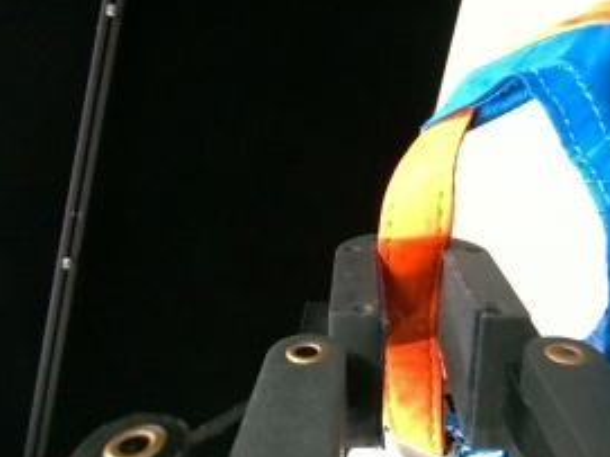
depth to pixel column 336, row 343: 0.077 m
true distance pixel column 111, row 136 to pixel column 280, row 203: 0.403 m
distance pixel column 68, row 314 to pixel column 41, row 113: 0.423 m
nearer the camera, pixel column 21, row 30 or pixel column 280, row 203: pixel column 21, row 30
